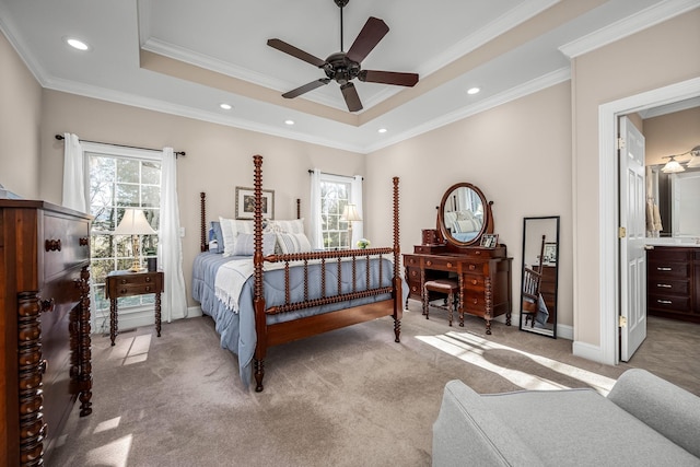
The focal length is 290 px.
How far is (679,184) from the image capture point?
3.74m

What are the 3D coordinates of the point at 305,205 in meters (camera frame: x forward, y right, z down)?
(4.93, -0.75, -0.48)

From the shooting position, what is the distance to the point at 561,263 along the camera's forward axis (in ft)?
10.1

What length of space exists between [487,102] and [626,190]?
1.85 m

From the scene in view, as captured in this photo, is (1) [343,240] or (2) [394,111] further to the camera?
(1) [343,240]

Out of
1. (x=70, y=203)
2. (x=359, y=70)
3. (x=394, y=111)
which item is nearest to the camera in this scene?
(x=359, y=70)

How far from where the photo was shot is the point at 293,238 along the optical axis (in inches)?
144

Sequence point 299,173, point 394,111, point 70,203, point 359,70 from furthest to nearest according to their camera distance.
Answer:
point 299,173 → point 394,111 → point 70,203 → point 359,70

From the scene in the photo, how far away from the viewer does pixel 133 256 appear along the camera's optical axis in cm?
356

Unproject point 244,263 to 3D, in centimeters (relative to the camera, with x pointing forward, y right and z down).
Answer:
(258, -94, 26)

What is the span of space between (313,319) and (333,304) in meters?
0.24

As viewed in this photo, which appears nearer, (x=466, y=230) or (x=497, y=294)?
(x=497, y=294)

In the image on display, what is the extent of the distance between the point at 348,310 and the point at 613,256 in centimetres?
226

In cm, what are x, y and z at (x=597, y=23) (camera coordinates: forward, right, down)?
(230, 196, -166)

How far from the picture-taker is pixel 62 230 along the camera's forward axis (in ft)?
3.98

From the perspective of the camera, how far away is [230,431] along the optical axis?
64.9 inches

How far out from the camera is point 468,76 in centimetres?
307

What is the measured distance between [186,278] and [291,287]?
7.30 ft

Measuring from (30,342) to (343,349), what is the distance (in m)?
2.21

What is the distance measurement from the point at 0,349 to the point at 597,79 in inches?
153

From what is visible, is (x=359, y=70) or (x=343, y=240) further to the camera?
(x=343, y=240)

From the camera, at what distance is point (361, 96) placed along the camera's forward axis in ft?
13.6

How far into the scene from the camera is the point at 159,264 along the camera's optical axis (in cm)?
359
